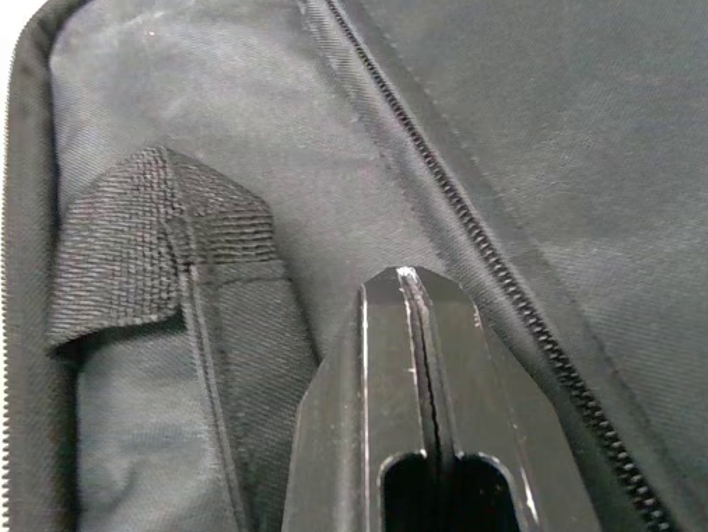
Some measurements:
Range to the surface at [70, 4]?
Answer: 16.1 cm
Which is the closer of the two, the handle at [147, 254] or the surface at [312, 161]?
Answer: the handle at [147, 254]
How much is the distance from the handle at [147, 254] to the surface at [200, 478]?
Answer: 3.9 cm
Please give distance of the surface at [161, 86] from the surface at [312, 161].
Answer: 5.1 cm
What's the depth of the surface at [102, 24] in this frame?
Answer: 15.7 cm
